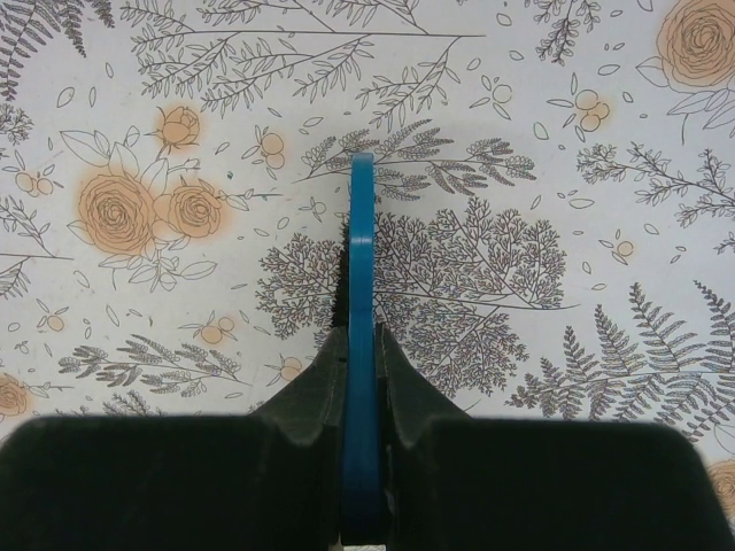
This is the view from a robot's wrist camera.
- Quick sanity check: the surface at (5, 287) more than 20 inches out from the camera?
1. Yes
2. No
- 2. No
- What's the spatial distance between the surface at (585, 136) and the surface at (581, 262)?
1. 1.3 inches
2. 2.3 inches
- 2. 2.3 inches
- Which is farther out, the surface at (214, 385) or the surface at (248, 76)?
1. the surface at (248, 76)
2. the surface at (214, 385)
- 2. the surface at (214, 385)
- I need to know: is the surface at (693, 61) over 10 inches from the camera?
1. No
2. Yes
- 1. No
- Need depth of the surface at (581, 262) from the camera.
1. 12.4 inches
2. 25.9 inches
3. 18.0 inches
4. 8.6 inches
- 4. 8.6 inches
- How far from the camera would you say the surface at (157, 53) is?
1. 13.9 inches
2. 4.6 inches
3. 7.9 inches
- 3. 7.9 inches
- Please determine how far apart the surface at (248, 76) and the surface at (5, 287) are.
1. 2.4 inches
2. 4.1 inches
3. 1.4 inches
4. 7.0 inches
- 4. 7.0 inches
